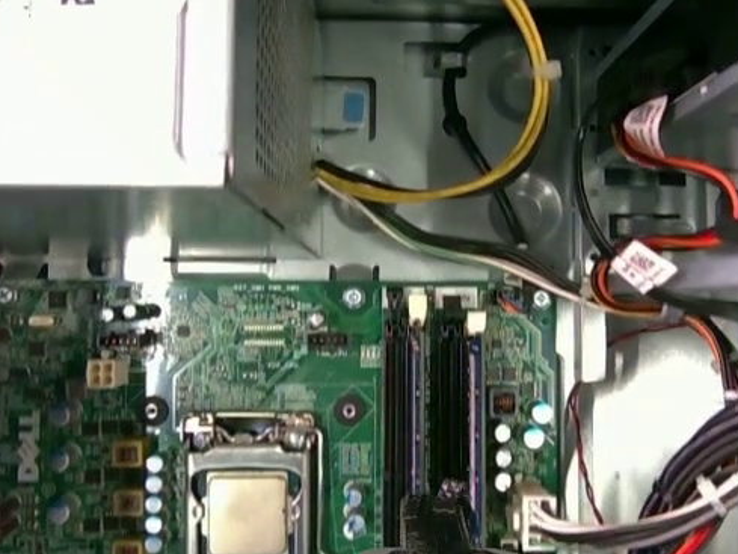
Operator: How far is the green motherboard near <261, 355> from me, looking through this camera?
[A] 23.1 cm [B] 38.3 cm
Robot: [A] 23.1 cm
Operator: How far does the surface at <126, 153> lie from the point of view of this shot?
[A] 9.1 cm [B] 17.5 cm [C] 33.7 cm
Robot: [A] 9.1 cm
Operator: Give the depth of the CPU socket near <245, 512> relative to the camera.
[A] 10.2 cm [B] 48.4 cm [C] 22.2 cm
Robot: [C] 22.2 cm
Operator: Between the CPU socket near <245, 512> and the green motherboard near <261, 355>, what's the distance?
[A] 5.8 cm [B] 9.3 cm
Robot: [A] 5.8 cm
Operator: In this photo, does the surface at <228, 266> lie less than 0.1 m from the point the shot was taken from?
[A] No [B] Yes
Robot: [A] No
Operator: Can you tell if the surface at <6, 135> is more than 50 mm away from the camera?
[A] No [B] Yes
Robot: [B] Yes
